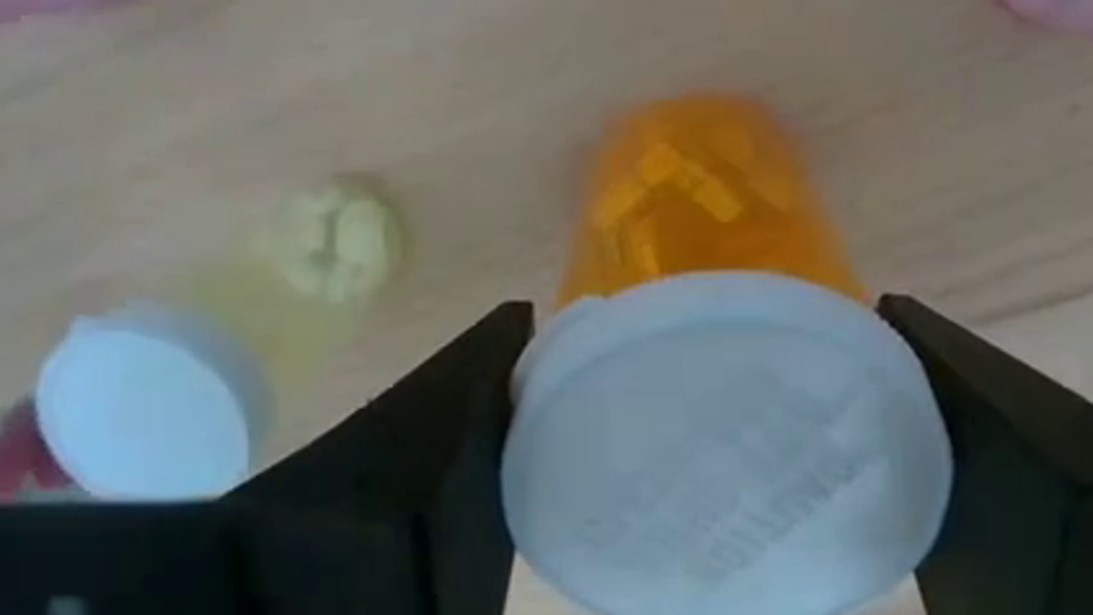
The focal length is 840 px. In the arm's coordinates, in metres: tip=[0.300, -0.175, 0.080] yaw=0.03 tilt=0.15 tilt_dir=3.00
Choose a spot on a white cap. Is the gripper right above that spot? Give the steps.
White cap: pixel (729, 471)
Going straight down, the gripper lands at: (693, 340)
Gap right in the picture ≈ 0.005 m
Gap up in the picture ≈ 0.002 m
Picture right, in the arm's axes = (cos(yaw), sin(yaw)) = (cos(0.03), sin(0.03)) = (1.000, 0.030)
Picture up, in the arm's axes = (-sin(yaw), cos(yaw)) = (-0.030, 1.000)
Move = gap right · picture right + gap up · picture up = 0.005 · (1.000, 0.030) + 0.002 · (-0.030, 1.000) = (0.005, 0.002) m
Target = tip + move = (0.300, -0.175) + (0.005, 0.002) = (0.305, -0.173) m
Length of the move = √(0.005² + 0.002²) = 0.005 m
Lined up (within 0.02 m)? 0.005 < 0.02, so yes
